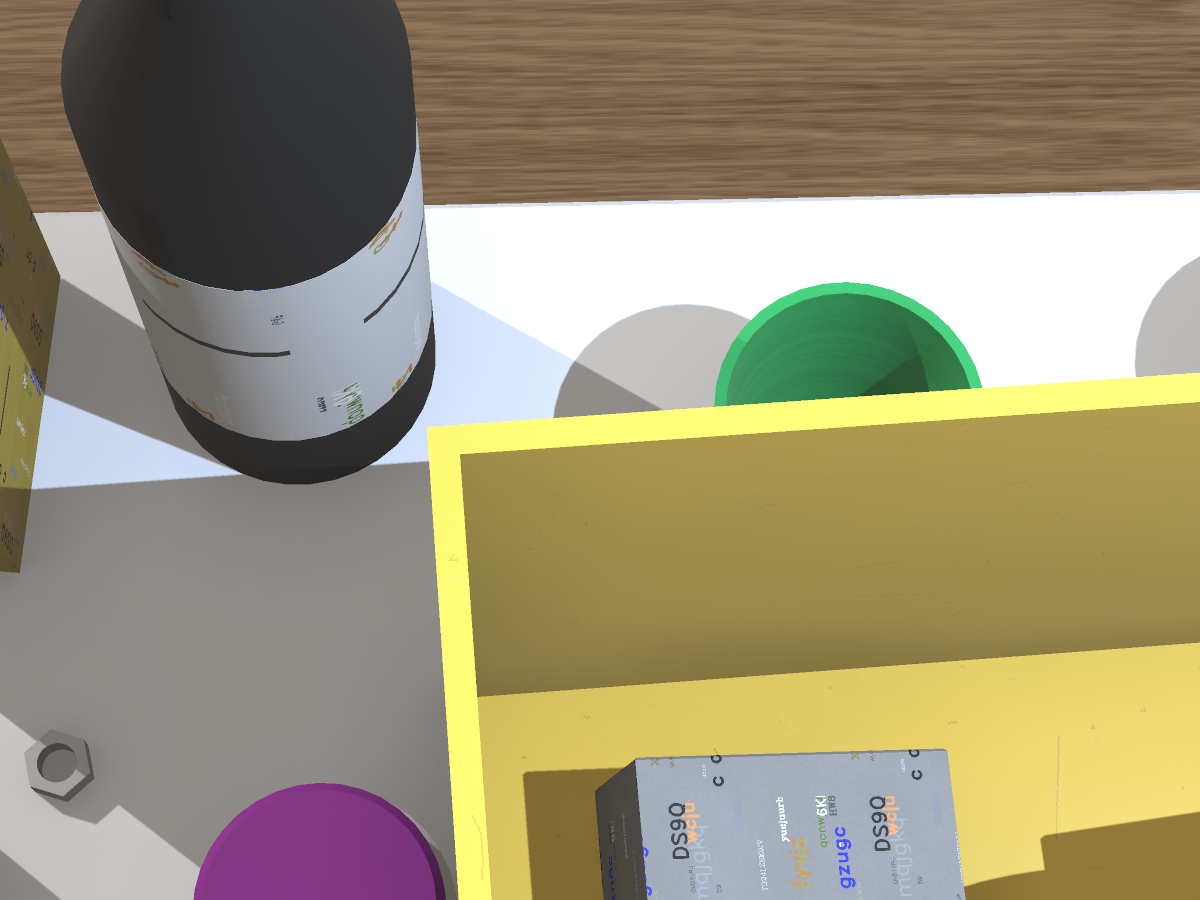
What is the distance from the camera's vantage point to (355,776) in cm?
74.8

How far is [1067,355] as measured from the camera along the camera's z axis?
2.592 feet

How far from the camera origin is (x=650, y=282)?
2.603 feet

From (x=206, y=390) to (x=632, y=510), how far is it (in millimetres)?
160

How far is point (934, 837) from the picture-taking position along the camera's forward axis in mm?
704

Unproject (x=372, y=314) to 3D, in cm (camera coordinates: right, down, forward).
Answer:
(-5.5, -3.3, 67.4)

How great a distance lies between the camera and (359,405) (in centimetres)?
72.5

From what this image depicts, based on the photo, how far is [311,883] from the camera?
0.611 meters

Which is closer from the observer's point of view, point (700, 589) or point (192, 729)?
point (700, 589)

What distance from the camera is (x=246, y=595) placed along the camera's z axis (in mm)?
762

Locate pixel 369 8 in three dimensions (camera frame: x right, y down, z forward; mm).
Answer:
(-49, -94, 593)

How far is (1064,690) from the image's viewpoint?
757 mm

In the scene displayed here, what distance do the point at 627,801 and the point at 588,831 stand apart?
0.049 metres

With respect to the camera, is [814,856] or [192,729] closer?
[814,856]

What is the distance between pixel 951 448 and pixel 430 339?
0.222m

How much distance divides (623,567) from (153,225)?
131 mm

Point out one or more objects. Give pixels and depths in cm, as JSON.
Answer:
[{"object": "nut", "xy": [46, 749], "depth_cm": 74.2}]

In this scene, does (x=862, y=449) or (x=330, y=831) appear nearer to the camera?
(x=862, y=449)
